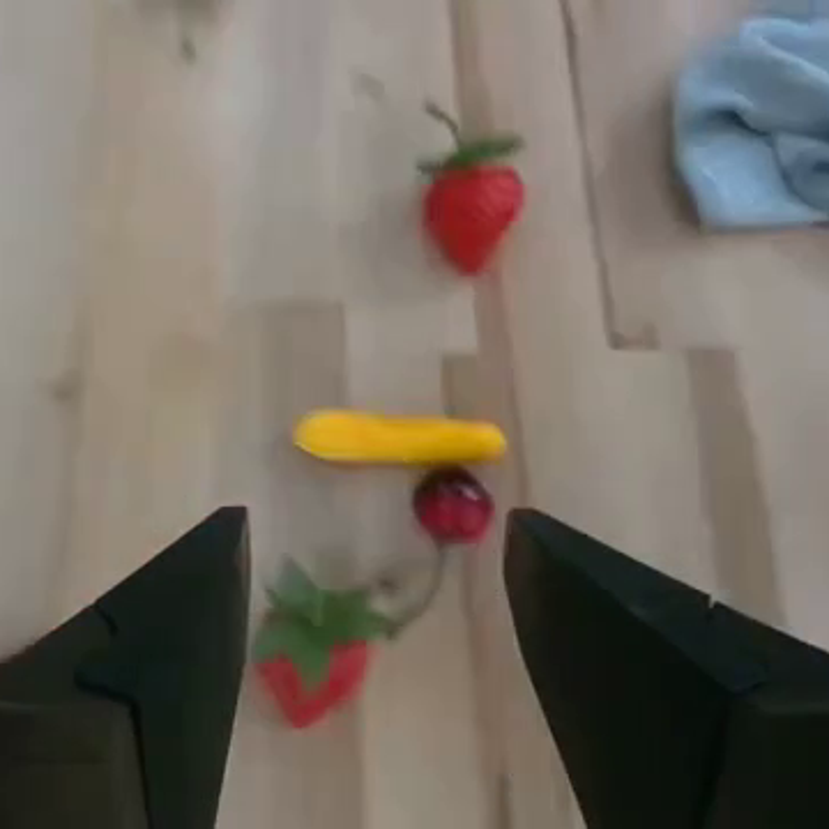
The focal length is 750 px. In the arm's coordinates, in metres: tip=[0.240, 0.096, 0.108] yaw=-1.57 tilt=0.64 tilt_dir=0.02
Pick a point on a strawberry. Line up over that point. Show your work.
Strawberry: pixel (475, 194)
Where the gripper would land: (366, 584)
Gap right in the image: about 0.035 m
Gap up in the image: about 0.116 m
Image right, in the arm's axes = (cos(yaw), sin(yaw)) = (cos(-1.57), sin(-1.57)) = (0.001, -1.000)
Image up, in the arm's axes = (-sin(yaw), cos(yaw)) = (1.000, 0.001)
Move = gap right * image right + gap up * image up = 0.035 * (0.001, -1.000) + 0.116 * (1.000, 0.001) = (0.116, -0.035) m
Target = tip + move = (0.240, 0.096) + (0.116, -0.035) = (0.356, 0.061) m
Distance to move = sqrt(0.116^2 + (-0.035)^2) = 0.121 m
Lined up before moving (within 0.02 m)? 0.121 >= 0.02, so no
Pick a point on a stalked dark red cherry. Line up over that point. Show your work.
Stalked dark red cherry: pixel (450, 503)
Where the gripper would land: (366, 584)
Gap right in the image: about 0.025 m
Gap up in the image: about 0.022 m
Image right, in the arm's axes = (cos(yaw), sin(yaw)) = (cos(-1.57), sin(-1.57)) = (0.001, -1.000)
Image up, in the arm's axes = (-sin(yaw), cos(yaw)) = (1.000, 0.001)
Move = gap right * image right + gap up * image up = 0.025 * (0.001, -1.000) + 0.022 * (1.000, 0.001) = (0.022, -0.025) m
Target = tip + move = (0.240, 0.096) + (0.022, -0.025) = (0.262, 0.071) m
Distance to move = sqrt(0.022^2 + (-0.025)^2) = 0.033 m
Lined up before moving (within 0.02 m)? 0.033 >= 0.02, so no
